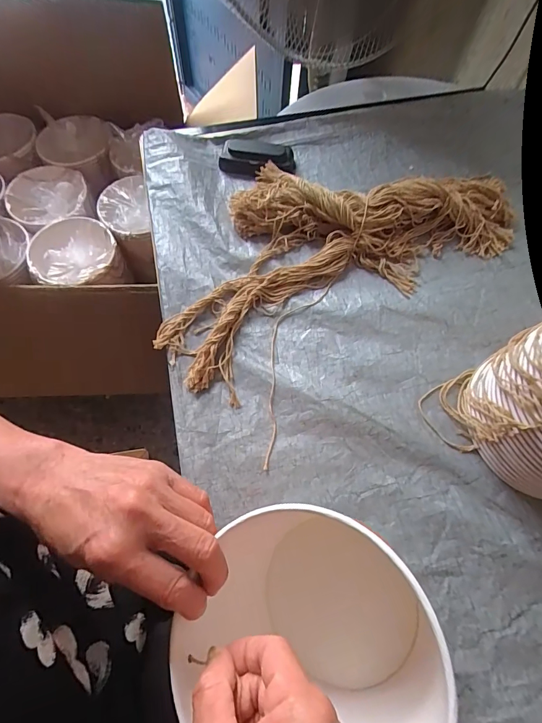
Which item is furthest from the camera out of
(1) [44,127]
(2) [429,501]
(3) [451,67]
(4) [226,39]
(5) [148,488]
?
(4) [226,39]

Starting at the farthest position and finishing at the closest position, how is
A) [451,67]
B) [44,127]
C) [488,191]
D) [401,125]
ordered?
[451,67] → [44,127] → [401,125] → [488,191]

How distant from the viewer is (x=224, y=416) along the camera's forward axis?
0.416 meters

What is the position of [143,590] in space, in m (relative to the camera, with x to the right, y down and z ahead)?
(-0.073, 0.130, 0.213)

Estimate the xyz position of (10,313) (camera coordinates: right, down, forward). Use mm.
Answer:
(-486, -89, 698)

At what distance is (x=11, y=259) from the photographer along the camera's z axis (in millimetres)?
692

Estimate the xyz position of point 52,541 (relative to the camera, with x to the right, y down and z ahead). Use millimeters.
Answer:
(-133, 109, 227)

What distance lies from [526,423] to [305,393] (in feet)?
0.681

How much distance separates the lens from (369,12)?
872 mm

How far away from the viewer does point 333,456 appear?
0.402 meters

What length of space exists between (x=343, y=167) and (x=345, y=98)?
186mm

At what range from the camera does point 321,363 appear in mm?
443

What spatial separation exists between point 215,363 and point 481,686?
15.32 inches

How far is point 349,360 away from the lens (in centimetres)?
44.6

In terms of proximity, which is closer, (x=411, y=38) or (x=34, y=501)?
(x=34, y=501)

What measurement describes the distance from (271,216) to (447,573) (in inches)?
17.98

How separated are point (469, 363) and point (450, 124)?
1.384ft

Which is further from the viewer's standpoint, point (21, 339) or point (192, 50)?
point (192, 50)

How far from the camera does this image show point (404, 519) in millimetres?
379

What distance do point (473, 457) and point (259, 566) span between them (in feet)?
0.826

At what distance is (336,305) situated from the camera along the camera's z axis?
1.550ft

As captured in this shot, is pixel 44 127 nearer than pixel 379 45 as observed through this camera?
No

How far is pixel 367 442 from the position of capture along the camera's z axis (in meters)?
0.407
